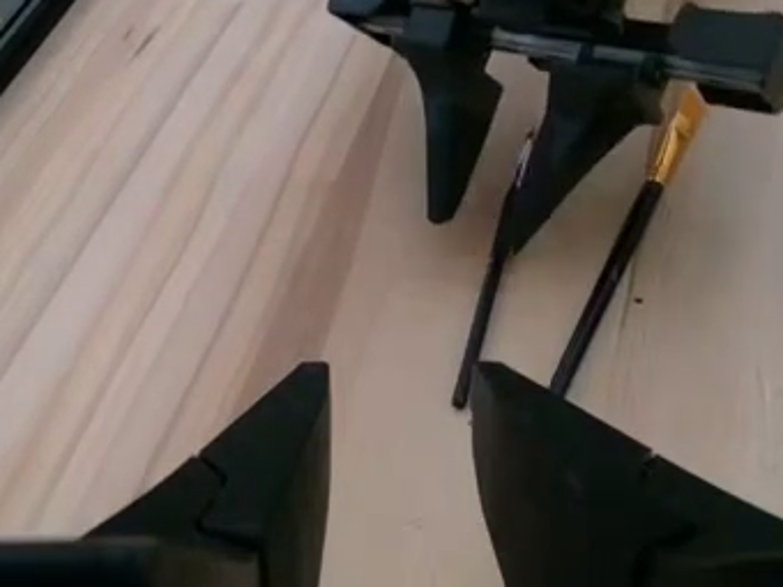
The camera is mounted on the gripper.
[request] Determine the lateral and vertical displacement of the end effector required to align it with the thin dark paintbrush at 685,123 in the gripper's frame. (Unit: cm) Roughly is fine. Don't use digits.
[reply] right fourteen centimetres, up one centimetre
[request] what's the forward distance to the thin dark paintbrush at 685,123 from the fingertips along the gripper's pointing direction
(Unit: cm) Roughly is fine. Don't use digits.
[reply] twenty-three centimetres
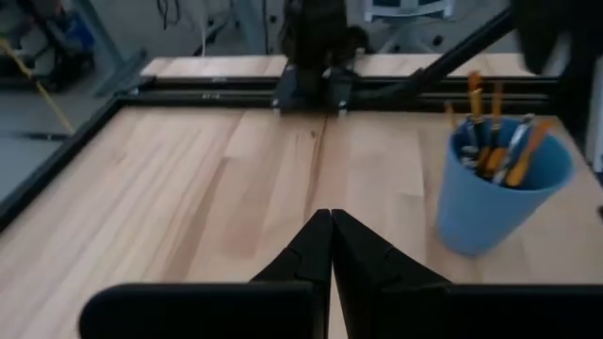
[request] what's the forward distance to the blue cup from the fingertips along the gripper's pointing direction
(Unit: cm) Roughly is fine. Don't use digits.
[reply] twelve centimetres
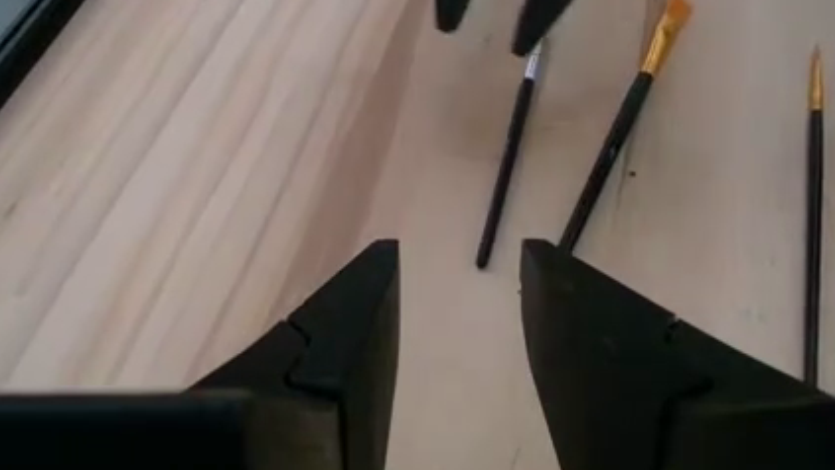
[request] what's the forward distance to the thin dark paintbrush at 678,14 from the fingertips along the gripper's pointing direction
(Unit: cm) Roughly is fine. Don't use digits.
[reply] twenty-four centimetres
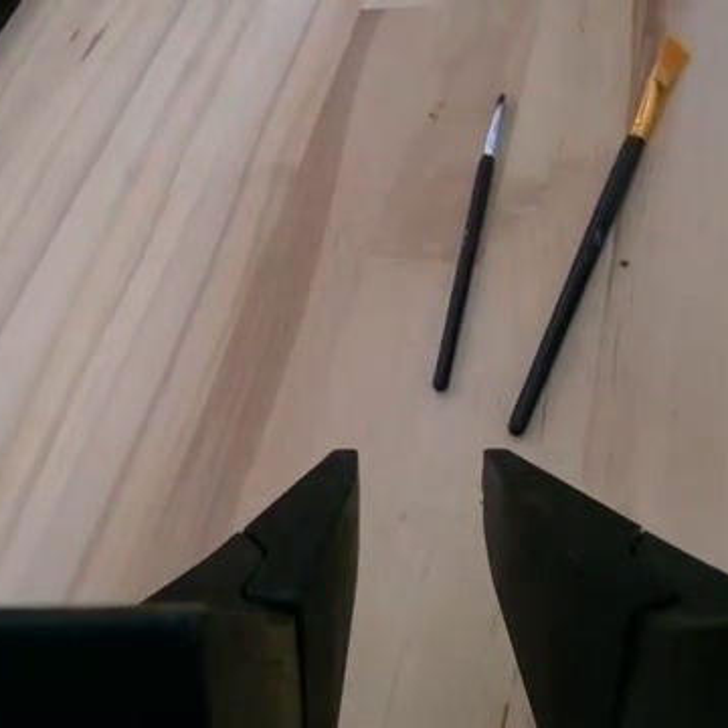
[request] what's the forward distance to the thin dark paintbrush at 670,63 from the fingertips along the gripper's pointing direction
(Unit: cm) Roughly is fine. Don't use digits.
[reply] twenty centimetres
